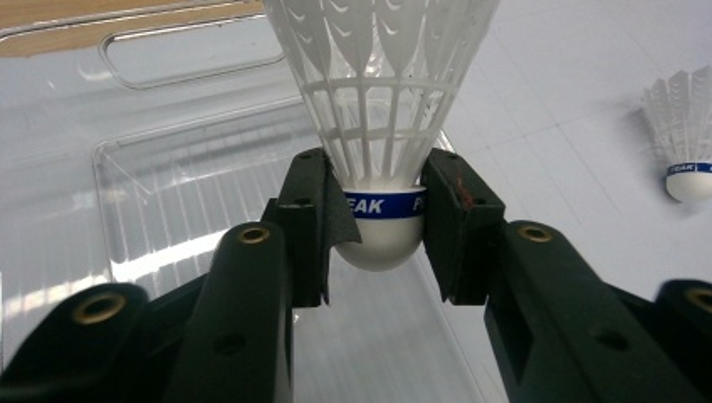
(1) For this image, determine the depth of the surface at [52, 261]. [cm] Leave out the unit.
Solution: 18.1
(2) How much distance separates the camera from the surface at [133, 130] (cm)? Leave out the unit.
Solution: 21.5
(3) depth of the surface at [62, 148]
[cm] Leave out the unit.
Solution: 20.5
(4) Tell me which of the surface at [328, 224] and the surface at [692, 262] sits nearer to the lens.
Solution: surface at [328, 224]
